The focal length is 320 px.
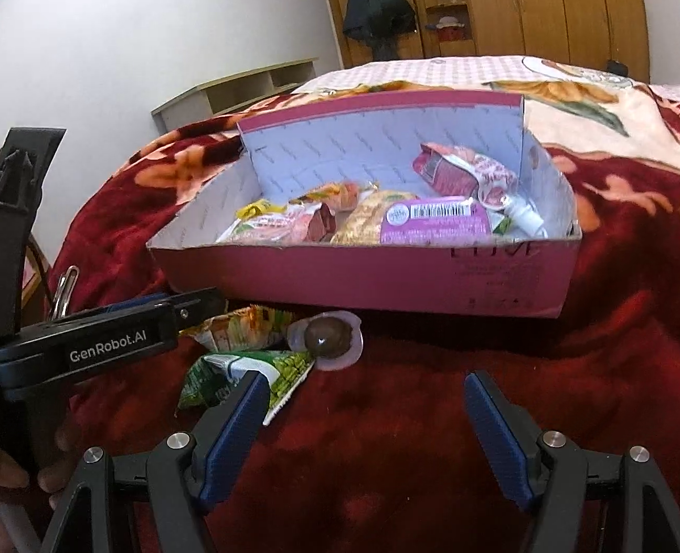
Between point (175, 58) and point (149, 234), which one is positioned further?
point (175, 58)

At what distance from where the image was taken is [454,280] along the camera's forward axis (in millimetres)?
147

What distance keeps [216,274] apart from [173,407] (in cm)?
8.9

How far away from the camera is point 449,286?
15.1 centimetres

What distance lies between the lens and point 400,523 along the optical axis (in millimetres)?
93

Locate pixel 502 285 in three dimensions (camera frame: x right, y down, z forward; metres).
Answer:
(0.078, 0.004, 0.141)

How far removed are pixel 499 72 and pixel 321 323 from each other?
0.86 m

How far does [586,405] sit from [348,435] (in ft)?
0.37

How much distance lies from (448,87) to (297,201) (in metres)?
0.59

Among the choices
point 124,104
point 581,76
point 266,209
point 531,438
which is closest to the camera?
point 531,438

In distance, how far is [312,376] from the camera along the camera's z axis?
169 millimetres

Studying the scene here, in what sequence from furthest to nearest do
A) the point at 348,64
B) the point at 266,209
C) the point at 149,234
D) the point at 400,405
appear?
1. the point at 348,64
2. the point at 149,234
3. the point at 266,209
4. the point at 400,405

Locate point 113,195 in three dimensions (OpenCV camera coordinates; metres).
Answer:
(-0.327, -0.118, 0.370)

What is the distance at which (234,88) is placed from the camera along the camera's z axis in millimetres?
1475

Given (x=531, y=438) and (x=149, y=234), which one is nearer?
(x=531, y=438)

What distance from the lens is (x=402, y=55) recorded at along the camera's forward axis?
105.49 inches

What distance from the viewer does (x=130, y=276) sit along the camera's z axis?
0.29m

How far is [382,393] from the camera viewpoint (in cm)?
15.0

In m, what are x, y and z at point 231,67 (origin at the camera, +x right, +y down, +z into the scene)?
(-0.739, -1.366, 1.713)

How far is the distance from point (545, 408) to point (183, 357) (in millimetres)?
215

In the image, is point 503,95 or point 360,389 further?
point 503,95

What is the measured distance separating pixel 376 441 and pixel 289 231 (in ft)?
0.41

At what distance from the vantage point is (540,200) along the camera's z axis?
20.4 centimetres
